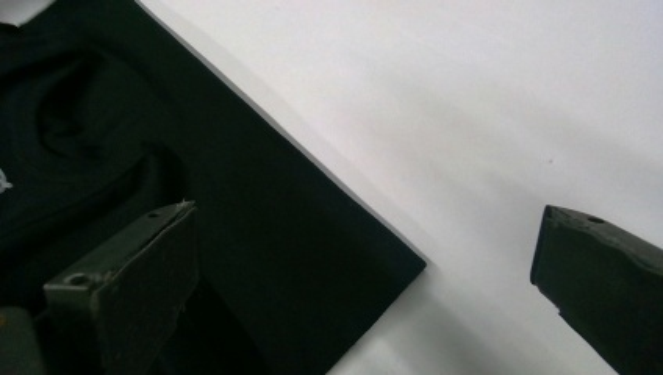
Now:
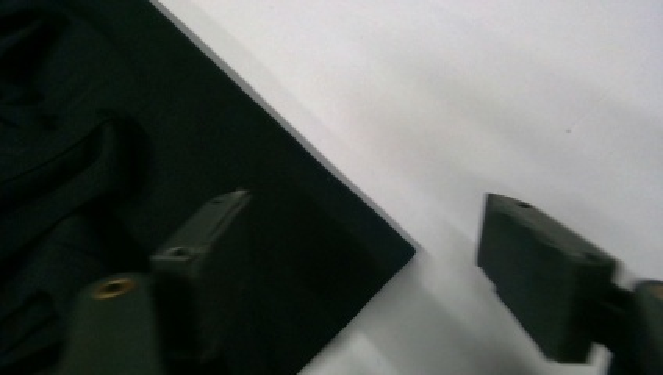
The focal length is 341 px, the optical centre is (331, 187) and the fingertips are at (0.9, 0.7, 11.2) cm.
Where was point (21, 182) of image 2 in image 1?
[77, 208]
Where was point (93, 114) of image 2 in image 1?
[137, 147]
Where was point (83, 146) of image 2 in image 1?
[131, 175]
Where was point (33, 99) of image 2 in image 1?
[74, 131]
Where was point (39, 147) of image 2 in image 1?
[89, 176]
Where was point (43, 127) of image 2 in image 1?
[84, 156]
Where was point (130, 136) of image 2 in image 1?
[170, 166]
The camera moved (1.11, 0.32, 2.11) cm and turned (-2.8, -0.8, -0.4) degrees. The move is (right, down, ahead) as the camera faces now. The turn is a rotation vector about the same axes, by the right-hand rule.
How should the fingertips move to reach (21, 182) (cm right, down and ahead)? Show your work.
Same point in image 1: (77, 208)
Lens distortion: small
Corrected for the turn = (77, 208) rotated by (2.8, 0.8, 0.4) degrees = (85, 189)
Shift in x = 85 - 21 = 64 px
Pixels from centre = 85 - 331 = -246 px
Depth = (focal length × move right - pixels from centre × move ahead) / shift = (341 × 1.11 - (-246) × 2.11) / 64 = (378.51 - (-519.06)) / 64 = 897.57 / 64 = 14.0 cm
Right of the camera ≈ -12.9 cm
Down from the camera ≈ -0.2 cm
From the fingertips = (right, down, depth) - fingertips = (-12.9, -0.2, 14.0) - (0.9, 0.7, 11.2) = (-13.8, -0.9, 2.8) cm
Between the fingers? no
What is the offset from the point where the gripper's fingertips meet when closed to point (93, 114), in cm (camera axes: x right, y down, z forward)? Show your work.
Same point in image 1: (137, 147)
Lens distortion: small
Corrected for the turn = (137, 147) rotated by (2.8, 0.8, 0.4) degrees = (142, 129)
Shift in x = 142 - 93 = 49 px
Pixels from centre = 142 - 331 = -189 px
Depth = (focal length × move right - pixels from centre × move ahead) / shift = (341 × 1.11 - (-189) × 2.11) / 49 = (378.51 - (-398.79)) / 49 = 777.3 / 49 = 15.9 cm
Right of the camera = (x - centre x) × depth / focal length = (93 - 331) × 15.9 / 341 = -11.1 cm
Down from the camera = (y - centre y) × depth / focal length = (114 - 187) × 15.9 / 341 = -3.4 cm
From the fingertips = (right, down, depth) - fingertips = (-11.1, -3.4, 15.9) - (0.9, 0.7, 11.2) = (-12.0, -4.1, 4.7) cm
Between the fingers? no
